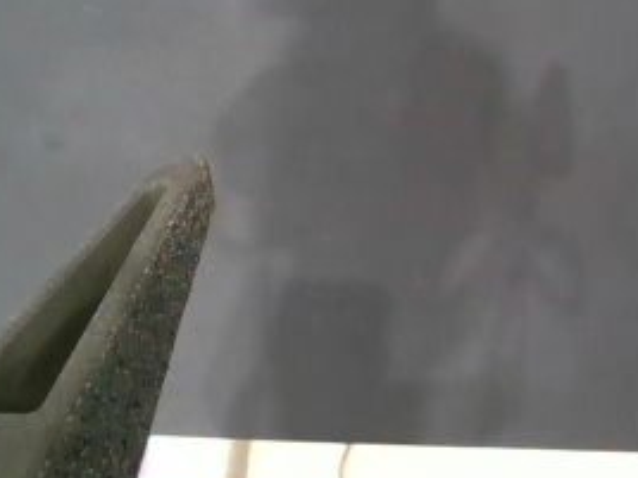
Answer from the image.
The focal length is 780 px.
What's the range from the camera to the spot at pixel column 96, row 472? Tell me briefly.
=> Along the camera's viewing axis, the spot at pixel column 96, row 472 is 8.8 cm out.
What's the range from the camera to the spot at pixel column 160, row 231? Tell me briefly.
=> Along the camera's viewing axis, the spot at pixel column 160, row 231 is 11.0 cm out.
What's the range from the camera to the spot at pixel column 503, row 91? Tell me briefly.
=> Along the camera's viewing axis, the spot at pixel column 503, row 91 is 27.8 cm out.
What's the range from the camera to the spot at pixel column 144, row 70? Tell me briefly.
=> Along the camera's viewing axis, the spot at pixel column 144, row 70 is 27.8 cm out.
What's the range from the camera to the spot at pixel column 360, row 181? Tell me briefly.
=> Along the camera's viewing axis, the spot at pixel column 360, row 181 is 29.2 cm out.
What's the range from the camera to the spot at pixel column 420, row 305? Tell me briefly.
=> Along the camera's viewing axis, the spot at pixel column 420, row 305 is 31.2 cm out.
